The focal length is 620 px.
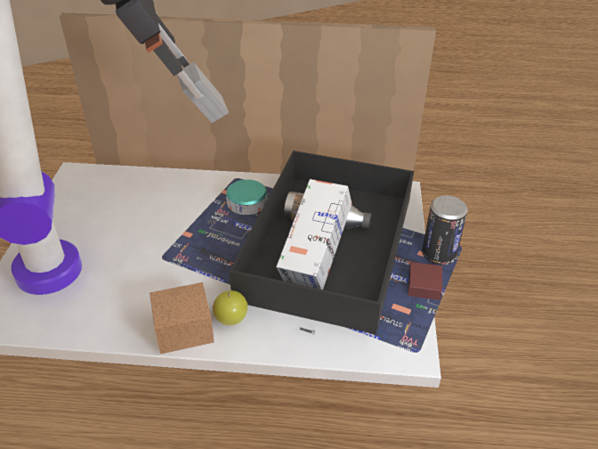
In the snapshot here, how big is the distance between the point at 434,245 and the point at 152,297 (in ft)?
1.682

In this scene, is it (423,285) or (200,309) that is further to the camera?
(423,285)

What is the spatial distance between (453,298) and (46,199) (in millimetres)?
1641

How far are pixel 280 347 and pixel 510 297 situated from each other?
151.7cm

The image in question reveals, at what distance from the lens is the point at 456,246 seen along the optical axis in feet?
3.741

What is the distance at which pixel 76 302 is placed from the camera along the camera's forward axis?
42.92 inches

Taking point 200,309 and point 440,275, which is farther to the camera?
point 440,275

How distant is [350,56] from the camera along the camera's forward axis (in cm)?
138.0

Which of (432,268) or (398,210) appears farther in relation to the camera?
(398,210)

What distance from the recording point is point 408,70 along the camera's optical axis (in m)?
1.391

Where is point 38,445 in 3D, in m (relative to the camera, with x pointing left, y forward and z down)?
(0.777, 1.834, 0.660)

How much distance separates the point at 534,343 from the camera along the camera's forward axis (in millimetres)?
2137

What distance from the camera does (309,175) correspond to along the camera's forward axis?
4.410 ft

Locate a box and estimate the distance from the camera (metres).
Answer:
[425, 281], 1.101 metres

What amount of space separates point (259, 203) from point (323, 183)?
17.9cm

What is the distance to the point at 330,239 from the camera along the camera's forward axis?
108.8 centimetres

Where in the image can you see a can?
(246,197)

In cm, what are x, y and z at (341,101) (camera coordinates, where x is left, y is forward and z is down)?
(-10.0, 145.5, -29.1)

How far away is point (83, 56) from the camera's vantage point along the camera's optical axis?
56.45 inches
